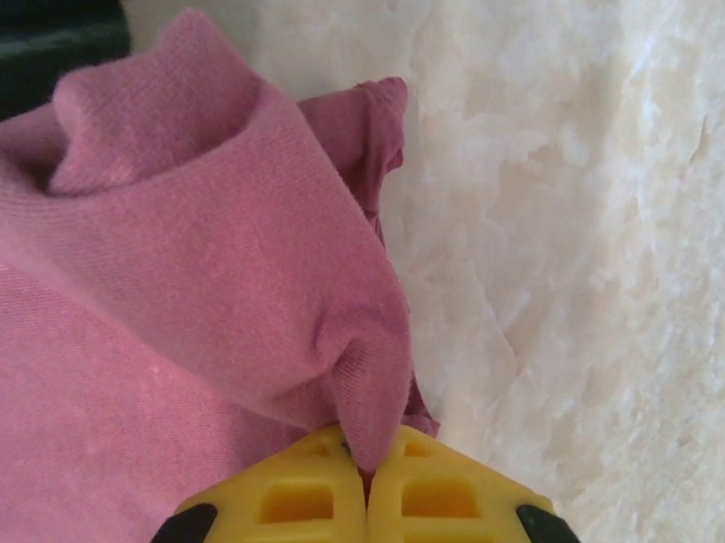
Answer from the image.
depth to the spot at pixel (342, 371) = 0.08 meters
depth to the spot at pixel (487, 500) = 0.06 meters
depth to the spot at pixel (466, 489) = 0.07 meters
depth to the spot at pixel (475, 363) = 0.25 meters
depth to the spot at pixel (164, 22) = 0.16 meters
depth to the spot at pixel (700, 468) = 0.38 meters
